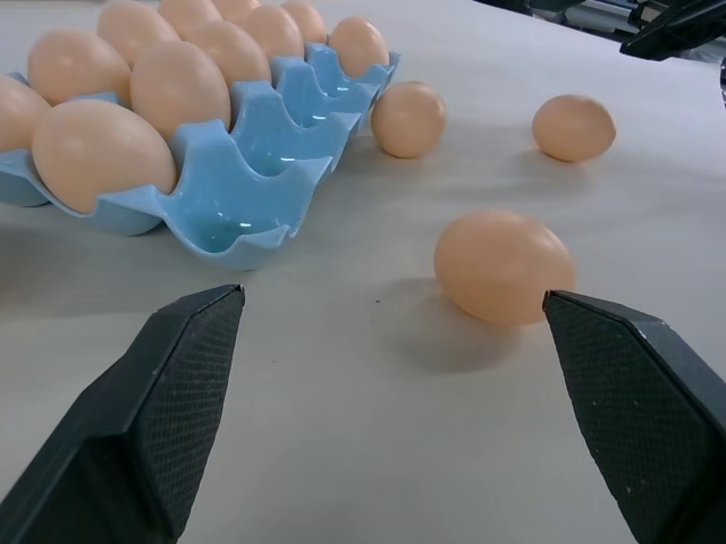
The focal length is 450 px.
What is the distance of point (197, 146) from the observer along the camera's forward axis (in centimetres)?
15.9

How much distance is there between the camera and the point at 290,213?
0.165 metres

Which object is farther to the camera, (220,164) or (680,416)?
(220,164)

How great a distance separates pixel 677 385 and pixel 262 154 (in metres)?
0.168

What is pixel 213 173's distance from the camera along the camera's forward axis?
161 mm

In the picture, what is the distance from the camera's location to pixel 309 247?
178mm

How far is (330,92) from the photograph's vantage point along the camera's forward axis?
0.256 meters

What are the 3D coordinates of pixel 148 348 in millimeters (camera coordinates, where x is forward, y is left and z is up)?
(67, 32, -11)

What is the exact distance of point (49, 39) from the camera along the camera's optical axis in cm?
17.5

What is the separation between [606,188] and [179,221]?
237 millimetres

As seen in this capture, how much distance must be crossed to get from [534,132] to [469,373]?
0.205 m

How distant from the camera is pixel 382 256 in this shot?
0.595 ft

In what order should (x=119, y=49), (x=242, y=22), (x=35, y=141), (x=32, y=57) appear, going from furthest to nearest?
1. (x=242, y=22)
2. (x=119, y=49)
3. (x=32, y=57)
4. (x=35, y=141)

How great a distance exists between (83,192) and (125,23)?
0.124 m

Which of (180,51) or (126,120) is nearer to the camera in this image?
(126,120)

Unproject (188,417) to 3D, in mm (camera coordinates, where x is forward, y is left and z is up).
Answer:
(71, 28, -23)

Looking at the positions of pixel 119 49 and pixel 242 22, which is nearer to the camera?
pixel 119 49

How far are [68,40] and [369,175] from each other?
13.7 cm

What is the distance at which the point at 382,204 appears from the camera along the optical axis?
0.211 meters

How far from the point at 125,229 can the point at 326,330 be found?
3.18 inches

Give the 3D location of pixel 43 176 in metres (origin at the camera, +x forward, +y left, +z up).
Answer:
(0.142, 0.101, 0.031)

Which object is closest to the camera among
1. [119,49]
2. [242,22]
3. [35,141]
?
[35,141]

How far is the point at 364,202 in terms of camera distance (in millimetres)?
211
